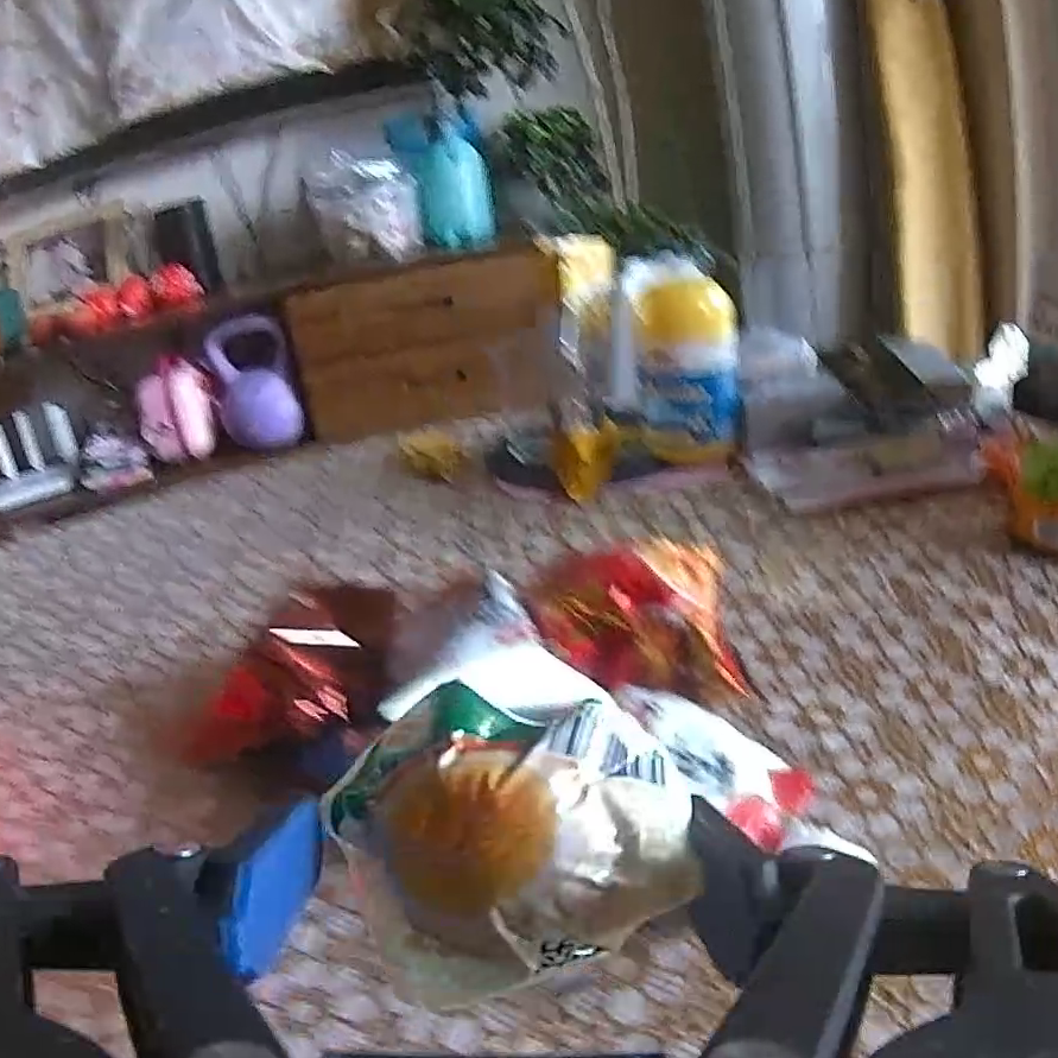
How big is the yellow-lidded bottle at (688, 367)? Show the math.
Physical size ≈ 11.3 cm
Opposite edges: (683, 275), (694, 464)
Size in pixels = sqrt((694 - 683)^2 + (464 - 275)^2) = 189 px
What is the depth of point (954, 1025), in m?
0.06
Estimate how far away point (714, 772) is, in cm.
26.4
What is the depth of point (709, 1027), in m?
0.21
